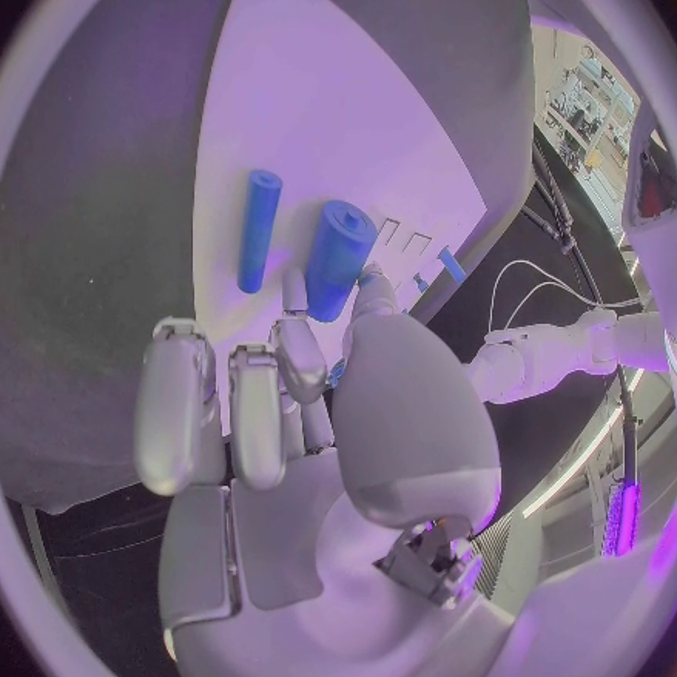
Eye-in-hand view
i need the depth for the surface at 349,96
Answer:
roughly 6.7 centimeters
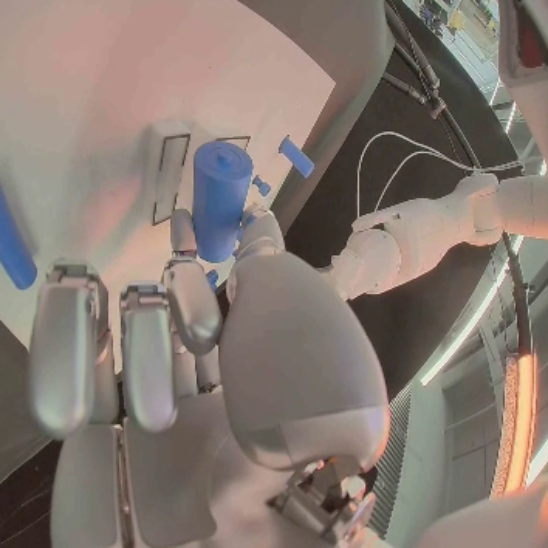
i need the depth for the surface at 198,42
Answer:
roughly 7.5 centimeters
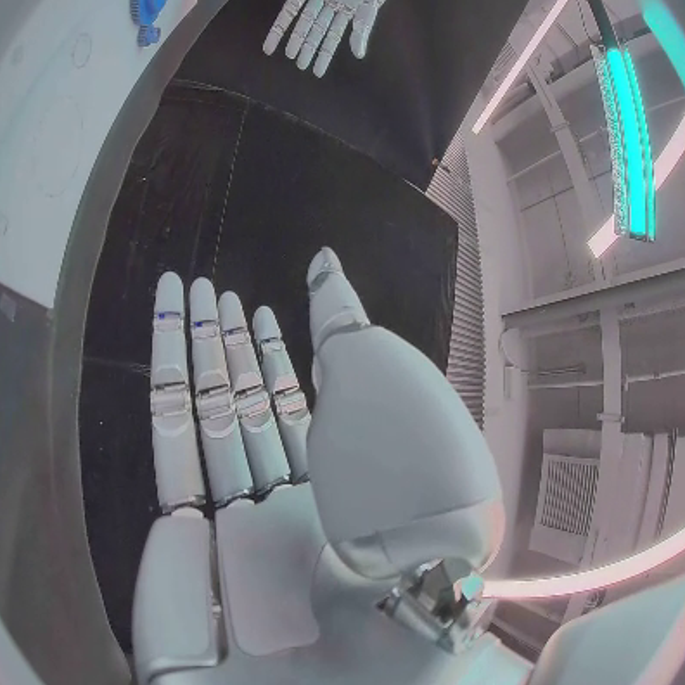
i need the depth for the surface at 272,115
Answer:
roughly 70.3 centimeters
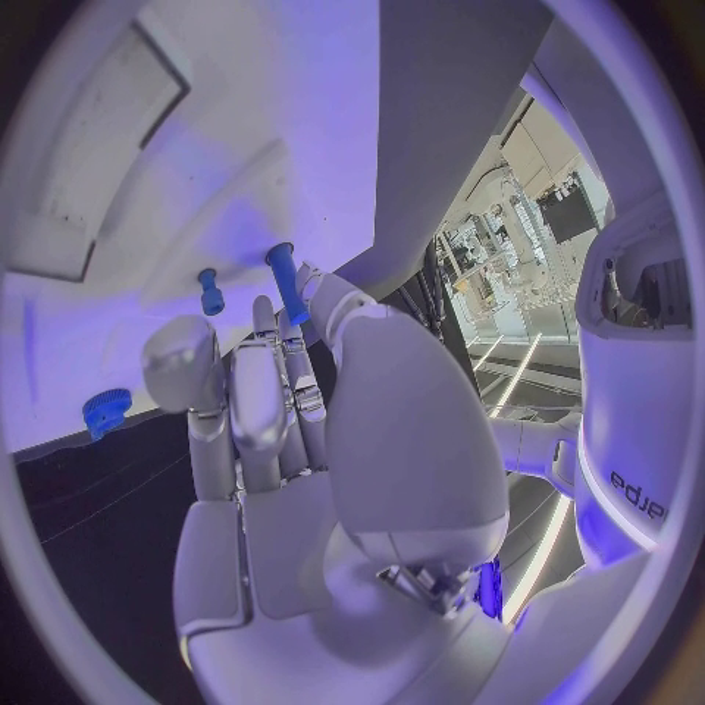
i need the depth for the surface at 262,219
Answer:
roughly 9.6 centimeters
